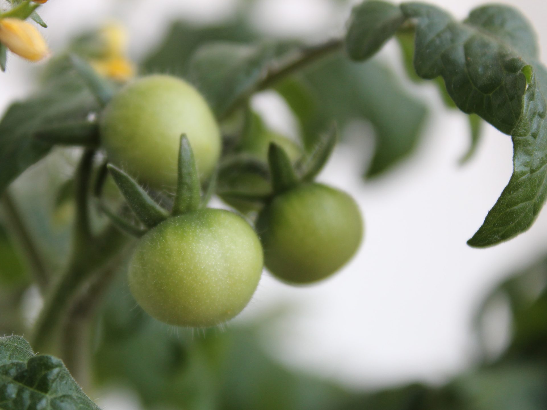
For a 100 mm opening, is the tomato cluster @ (201, 237) narrow enough? True or false? -> True.
For a 50 mm opening, is the unripe green tomato @ (196, 268) narrow enough? True or false? -> True.
Find the true width of the green stem @ (77, 262). Use a full sentence. -> A gripper closing on the green stem @ (77, 262) needs an opening of about 6 mm.
distance from camera to the tomato cluster @ (201, 237)? Use a full sentence. -> The distance from the camera to the tomato cluster @ (201, 237) is 165 mm.
